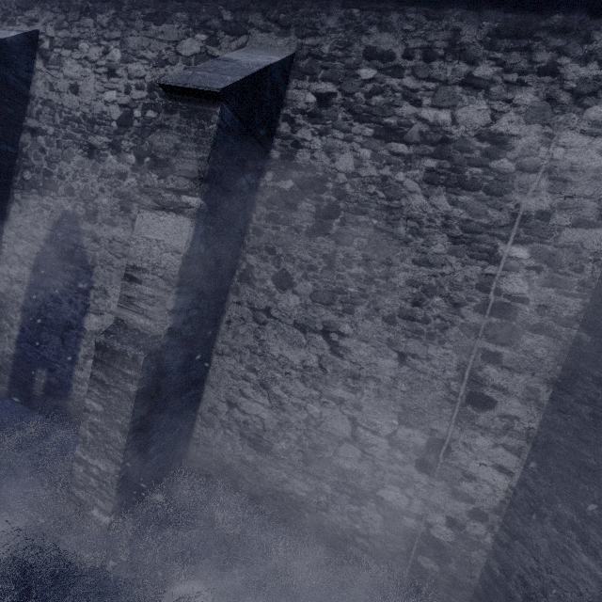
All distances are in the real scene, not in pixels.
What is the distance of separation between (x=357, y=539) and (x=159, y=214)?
14.1 ft

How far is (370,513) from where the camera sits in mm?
3568

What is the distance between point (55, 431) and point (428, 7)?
7210mm

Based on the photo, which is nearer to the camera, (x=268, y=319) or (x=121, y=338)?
(x=121, y=338)

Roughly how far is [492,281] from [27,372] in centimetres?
694

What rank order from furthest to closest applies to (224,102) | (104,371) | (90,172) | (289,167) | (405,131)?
(90,172) → (289,167) → (405,131) → (104,371) → (224,102)

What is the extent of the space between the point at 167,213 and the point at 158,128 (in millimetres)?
821

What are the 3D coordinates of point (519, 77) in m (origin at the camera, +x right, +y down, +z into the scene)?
(2.20, -2.24, 3.02)

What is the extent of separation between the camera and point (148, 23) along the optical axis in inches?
164

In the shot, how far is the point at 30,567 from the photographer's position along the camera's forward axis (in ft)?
9.07

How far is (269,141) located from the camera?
12.0ft

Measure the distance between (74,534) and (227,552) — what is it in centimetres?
155

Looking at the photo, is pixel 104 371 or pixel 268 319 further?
pixel 268 319

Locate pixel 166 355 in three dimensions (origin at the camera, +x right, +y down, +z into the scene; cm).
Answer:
(-141, 56, 314)

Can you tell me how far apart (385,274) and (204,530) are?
3.55m

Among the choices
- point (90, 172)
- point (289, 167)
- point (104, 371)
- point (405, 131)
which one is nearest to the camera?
point (104, 371)

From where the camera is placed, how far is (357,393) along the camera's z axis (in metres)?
3.56

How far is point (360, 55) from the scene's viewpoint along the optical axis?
3.42 meters

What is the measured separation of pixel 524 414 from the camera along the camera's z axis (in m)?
3.11

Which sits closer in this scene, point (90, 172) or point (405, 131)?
point (405, 131)

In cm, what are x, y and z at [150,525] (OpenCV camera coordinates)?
(-168, 251, 337)

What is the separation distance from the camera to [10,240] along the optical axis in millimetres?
5004

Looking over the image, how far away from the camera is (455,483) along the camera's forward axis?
10.9ft
